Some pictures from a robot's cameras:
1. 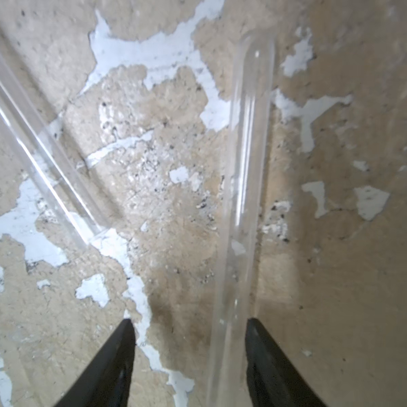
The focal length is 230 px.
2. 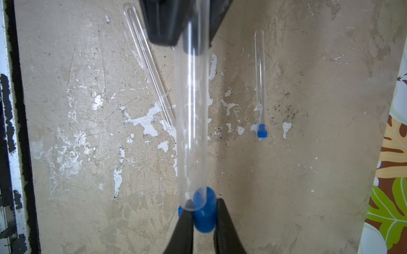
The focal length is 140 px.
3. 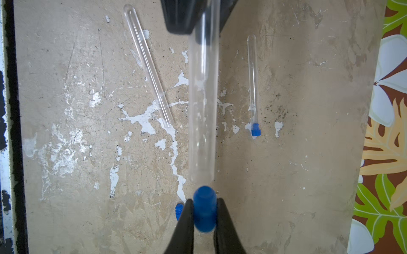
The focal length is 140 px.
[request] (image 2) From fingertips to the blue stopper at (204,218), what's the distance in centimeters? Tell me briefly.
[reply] 1.7 centimetres in a straight line.
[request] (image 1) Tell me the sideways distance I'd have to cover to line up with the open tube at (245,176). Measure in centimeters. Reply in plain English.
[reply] Roughly 2.3 centimetres to the right for the open tube at (245,176).
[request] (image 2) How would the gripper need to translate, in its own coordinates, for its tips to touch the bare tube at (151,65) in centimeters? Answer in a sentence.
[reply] Move 7.1 centimetres to the left, 7.0 centimetres up and 14.2 centimetres forward.
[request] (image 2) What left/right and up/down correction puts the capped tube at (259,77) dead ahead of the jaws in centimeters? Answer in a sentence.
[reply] Translate 9.3 centimetres to the right and 5.0 centimetres up.
